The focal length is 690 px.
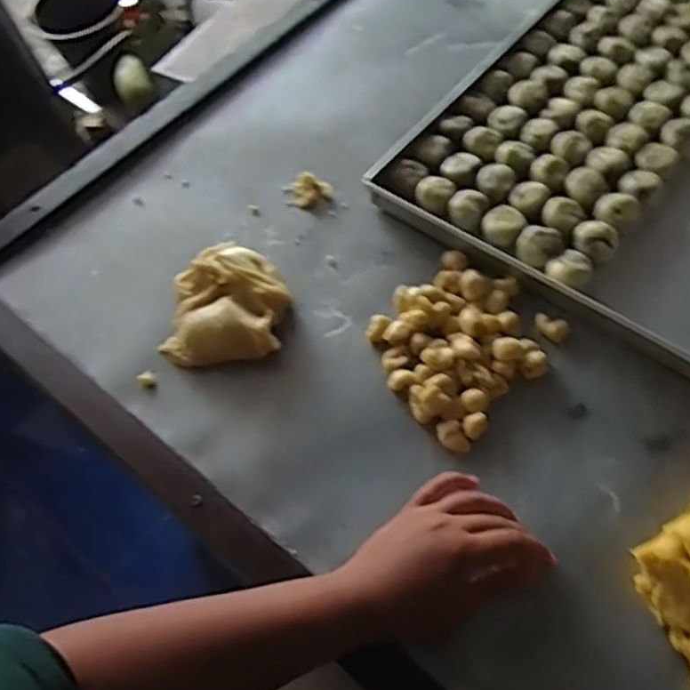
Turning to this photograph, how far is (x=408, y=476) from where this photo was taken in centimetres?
55.6

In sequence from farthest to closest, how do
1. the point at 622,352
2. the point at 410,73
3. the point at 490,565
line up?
the point at 410,73
the point at 622,352
the point at 490,565

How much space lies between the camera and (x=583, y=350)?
593 millimetres

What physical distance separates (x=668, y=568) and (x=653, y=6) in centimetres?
64.8

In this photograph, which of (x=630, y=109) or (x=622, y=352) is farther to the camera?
(x=630, y=109)

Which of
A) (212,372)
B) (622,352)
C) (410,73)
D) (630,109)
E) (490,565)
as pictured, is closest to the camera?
(490,565)

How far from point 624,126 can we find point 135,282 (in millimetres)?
517

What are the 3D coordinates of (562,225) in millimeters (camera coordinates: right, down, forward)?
(206, -110, 651)

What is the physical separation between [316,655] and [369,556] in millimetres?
77

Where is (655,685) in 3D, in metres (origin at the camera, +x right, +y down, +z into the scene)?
(0.221, 0.242, 0.449)

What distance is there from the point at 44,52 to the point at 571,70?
193.7 centimetres

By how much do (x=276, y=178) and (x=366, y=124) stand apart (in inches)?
4.46

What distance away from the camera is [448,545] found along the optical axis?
1.504ft

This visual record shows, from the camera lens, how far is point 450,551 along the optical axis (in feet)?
1.494

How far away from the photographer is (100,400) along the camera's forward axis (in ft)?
2.121

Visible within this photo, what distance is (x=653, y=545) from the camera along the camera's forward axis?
46.0cm

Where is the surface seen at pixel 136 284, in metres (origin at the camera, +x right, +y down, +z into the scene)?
(-0.206, -0.056, 0.725)

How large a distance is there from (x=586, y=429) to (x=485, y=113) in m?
0.363

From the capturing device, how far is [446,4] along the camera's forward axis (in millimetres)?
886

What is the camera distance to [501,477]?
0.548 meters

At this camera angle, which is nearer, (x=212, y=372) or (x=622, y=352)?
(x=622, y=352)

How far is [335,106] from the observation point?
0.808m

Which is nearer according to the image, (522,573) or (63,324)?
(522,573)
